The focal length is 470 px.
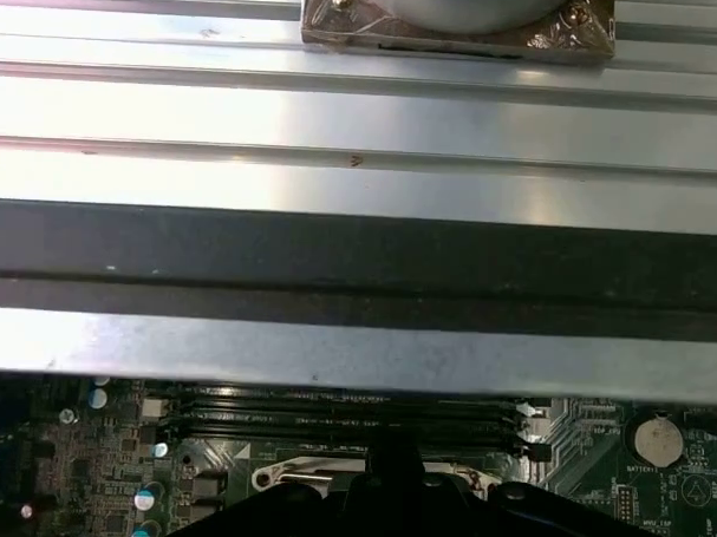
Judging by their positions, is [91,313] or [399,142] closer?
[91,313]

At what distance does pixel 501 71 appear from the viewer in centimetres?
24.1

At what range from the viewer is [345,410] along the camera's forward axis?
0.628 feet

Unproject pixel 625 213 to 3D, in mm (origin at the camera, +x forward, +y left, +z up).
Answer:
(232, -133, 28)

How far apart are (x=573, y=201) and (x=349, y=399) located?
14.8 centimetres

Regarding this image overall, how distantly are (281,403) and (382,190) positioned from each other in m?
0.11

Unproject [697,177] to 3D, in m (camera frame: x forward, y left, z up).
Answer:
(0.233, -0.172, 0.046)

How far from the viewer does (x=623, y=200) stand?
0.23 m

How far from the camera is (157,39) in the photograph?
24.1 centimetres

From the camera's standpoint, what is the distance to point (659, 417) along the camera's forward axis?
0.19 m

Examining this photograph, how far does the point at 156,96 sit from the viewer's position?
0.24 m

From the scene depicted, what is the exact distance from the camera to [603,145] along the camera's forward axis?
0.775ft

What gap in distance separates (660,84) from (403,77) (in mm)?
135

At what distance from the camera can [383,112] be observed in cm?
23.8

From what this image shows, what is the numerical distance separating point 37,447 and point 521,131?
26.2 centimetres

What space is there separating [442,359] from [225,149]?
6.62 inches

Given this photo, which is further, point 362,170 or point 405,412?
point 362,170

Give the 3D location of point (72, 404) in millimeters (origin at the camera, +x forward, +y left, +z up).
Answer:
(193, 118, -56)

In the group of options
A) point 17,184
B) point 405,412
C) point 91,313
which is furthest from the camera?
point 17,184

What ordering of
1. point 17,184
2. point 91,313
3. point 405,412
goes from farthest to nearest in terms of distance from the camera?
point 17,184 > point 405,412 > point 91,313

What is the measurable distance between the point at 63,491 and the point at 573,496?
0.684 feet

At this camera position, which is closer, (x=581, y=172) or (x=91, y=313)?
(x=91, y=313)

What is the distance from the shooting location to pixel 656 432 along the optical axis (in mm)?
188
